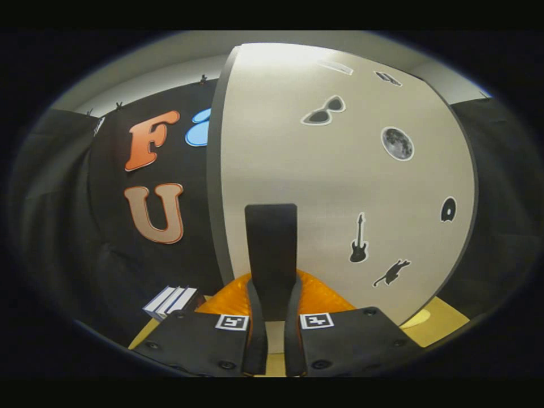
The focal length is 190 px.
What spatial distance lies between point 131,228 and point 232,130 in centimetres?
77.3

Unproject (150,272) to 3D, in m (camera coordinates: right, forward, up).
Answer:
(-0.523, 0.616, -0.329)

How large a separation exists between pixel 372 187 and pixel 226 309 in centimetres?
15.8

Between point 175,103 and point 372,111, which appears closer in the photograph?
point 372,111

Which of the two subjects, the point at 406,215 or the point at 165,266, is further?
the point at 165,266

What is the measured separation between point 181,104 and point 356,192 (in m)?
0.900

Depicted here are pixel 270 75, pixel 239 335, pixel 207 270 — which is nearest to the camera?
pixel 239 335

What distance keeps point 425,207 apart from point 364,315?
171mm

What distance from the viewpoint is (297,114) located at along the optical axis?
5.51 inches

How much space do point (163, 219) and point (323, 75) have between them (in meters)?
0.697

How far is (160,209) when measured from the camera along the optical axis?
0.615 metres

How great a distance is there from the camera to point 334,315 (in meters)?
0.066

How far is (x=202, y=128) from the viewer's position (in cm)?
65.2

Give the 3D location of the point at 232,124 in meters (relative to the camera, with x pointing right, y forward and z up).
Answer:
(-0.033, 0.139, 0.076)

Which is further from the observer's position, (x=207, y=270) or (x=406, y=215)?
(x=207, y=270)

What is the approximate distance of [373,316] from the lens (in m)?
0.059

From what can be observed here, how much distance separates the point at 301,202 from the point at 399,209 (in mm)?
105

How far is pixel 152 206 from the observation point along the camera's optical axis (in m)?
0.616

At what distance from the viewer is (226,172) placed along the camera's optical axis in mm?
143

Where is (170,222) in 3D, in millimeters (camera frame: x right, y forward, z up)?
(-375, 613, -77)

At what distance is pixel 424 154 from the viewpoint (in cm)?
14.8

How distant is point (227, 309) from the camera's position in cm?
8.0

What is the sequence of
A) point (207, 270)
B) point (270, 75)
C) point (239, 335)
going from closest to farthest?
point (239, 335)
point (270, 75)
point (207, 270)
